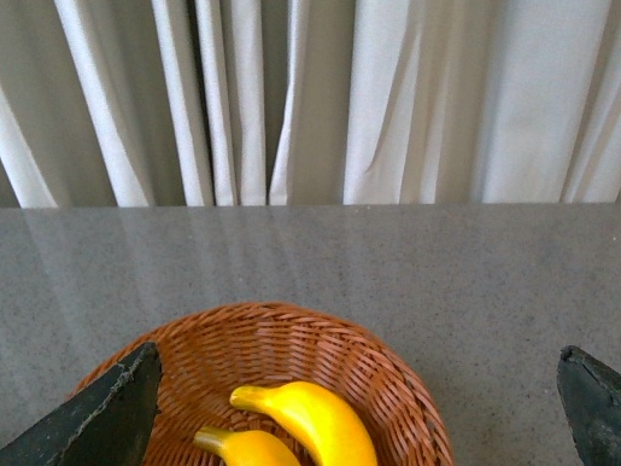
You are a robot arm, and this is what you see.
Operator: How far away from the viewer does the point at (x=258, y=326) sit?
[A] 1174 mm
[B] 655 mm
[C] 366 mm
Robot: [C] 366 mm
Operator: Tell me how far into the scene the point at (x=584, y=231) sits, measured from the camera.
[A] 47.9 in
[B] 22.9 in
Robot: [B] 22.9 in
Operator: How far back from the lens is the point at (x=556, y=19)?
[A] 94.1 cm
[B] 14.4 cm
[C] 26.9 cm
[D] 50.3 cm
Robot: [D] 50.3 cm
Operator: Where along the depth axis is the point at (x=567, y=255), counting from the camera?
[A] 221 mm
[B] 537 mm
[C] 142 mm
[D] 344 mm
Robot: [B] 537 mm
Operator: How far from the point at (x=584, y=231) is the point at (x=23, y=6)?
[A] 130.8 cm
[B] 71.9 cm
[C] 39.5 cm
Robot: [B] 71.9 cm
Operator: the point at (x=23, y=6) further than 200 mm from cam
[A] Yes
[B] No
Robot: [A] Yes
